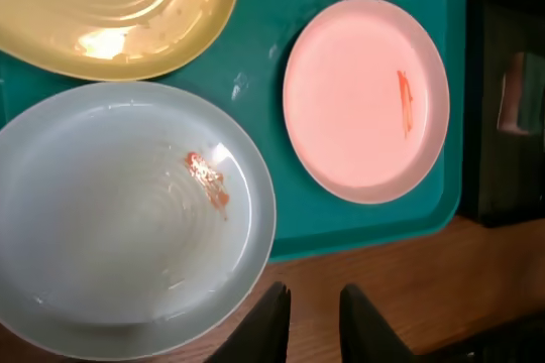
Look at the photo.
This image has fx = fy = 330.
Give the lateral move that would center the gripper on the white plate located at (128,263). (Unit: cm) left: 13.3
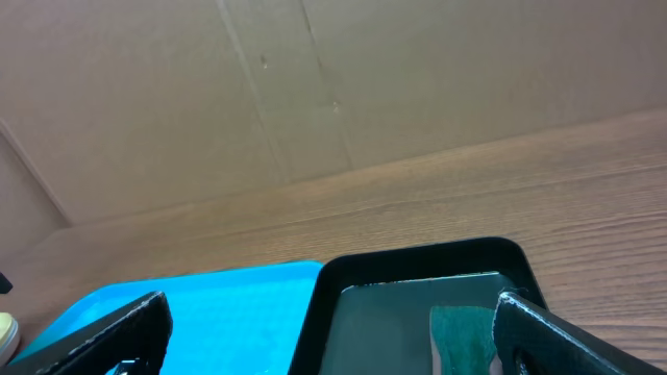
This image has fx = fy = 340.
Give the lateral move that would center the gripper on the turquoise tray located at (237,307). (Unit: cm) left: 11.2
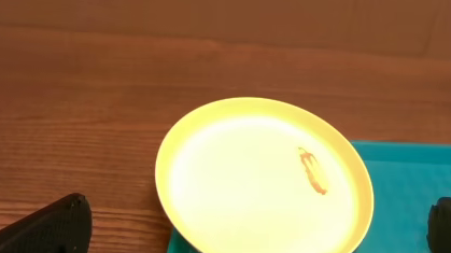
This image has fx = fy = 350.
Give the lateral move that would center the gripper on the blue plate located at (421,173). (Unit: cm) right: 16.6
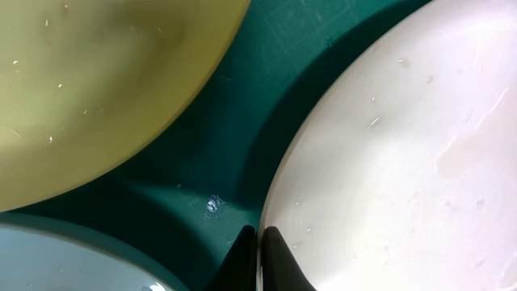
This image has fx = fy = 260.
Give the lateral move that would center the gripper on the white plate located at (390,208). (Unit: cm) right: 5.8
